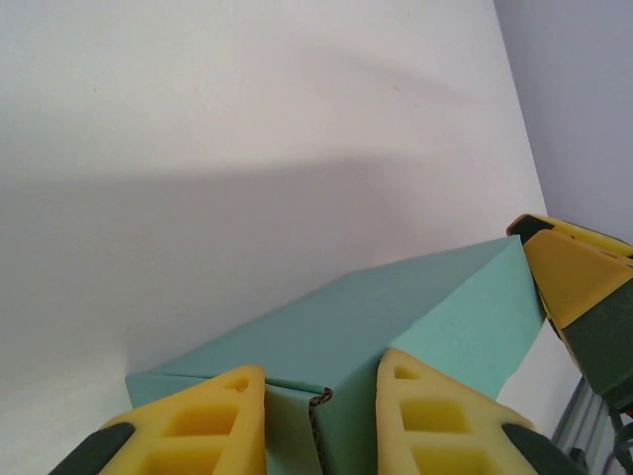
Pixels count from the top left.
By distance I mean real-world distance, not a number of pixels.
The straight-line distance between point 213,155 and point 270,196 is 3.5 cm.
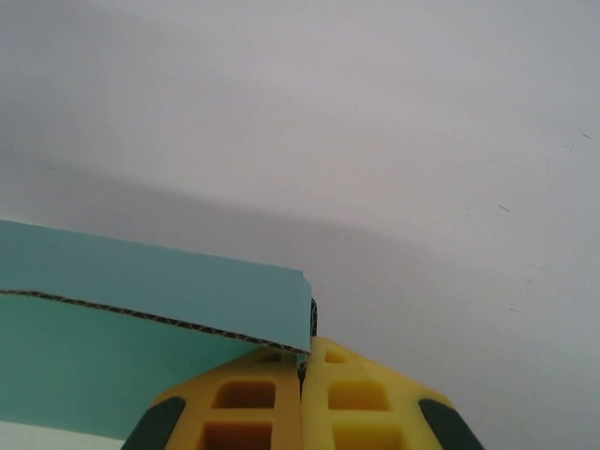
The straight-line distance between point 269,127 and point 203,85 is 6.2 cm.
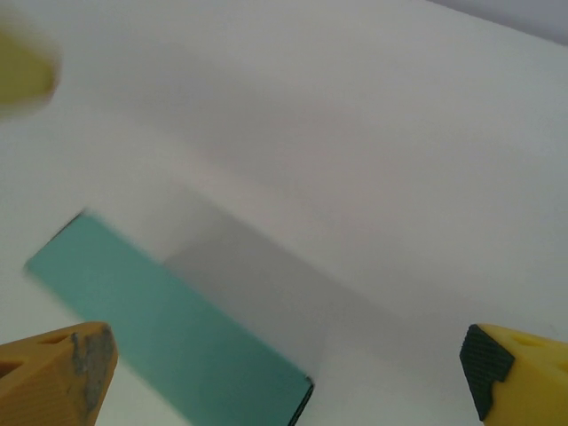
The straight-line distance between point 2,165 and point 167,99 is 17.2 cm.
